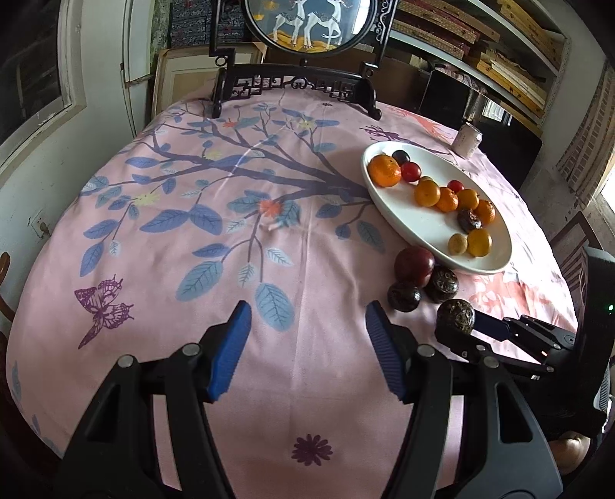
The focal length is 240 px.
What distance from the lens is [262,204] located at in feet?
0.803

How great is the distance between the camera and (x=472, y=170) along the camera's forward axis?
0.433 metres

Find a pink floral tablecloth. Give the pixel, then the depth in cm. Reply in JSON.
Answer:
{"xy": [192, 250], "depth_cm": 19.4}

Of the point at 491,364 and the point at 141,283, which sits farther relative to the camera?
the point at 141,283

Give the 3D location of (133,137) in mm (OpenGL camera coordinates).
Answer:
(-1043, 632, -1021)

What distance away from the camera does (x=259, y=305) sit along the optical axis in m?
0.173

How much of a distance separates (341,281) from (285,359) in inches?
3.27

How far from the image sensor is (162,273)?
0.173 m

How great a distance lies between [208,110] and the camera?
15.58 inches

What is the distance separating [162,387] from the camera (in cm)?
6.0

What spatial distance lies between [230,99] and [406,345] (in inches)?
21.09

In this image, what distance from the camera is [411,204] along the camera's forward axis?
286 millimetres

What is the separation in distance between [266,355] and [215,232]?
0.403 ft

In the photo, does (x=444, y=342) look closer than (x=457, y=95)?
Yes

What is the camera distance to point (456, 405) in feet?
0.452

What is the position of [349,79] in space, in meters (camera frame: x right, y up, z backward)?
(0.103, 0.401, -0.470)

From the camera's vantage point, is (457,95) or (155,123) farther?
(457,95)

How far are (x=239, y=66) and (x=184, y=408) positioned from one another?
53.3 cm
